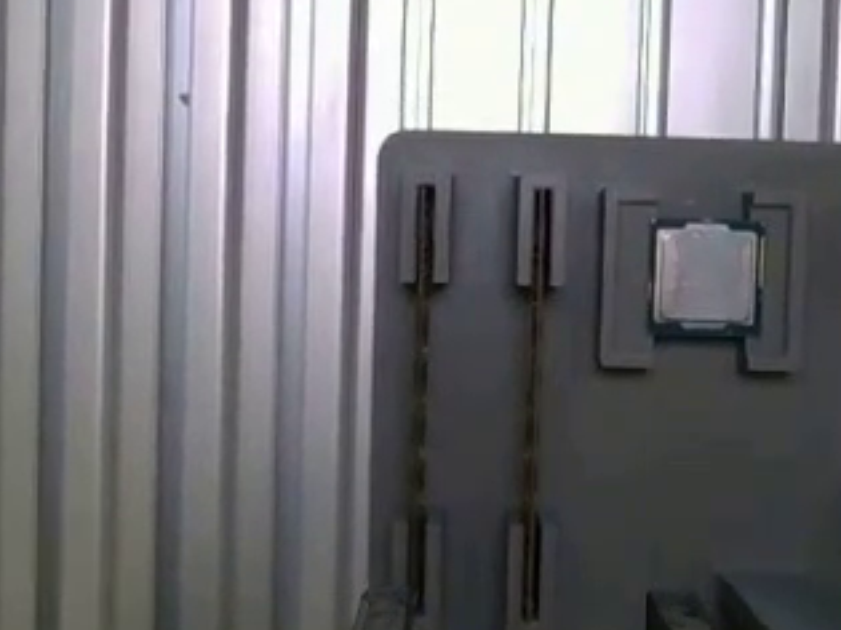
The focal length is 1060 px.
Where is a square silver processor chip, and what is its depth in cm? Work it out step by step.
Pixel: (706, 257)
Edges: (706, 222), (706, 335)
Size in pixels = 335 - 222 = 113 px
Physical size ≈ 3.6 cm
Depth = focal length · physical size / size in pixels = 1060 · 3.6 / 113 = 33.8 cm
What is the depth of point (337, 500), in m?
0.35
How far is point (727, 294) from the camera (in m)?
0.34
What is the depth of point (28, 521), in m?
0.35
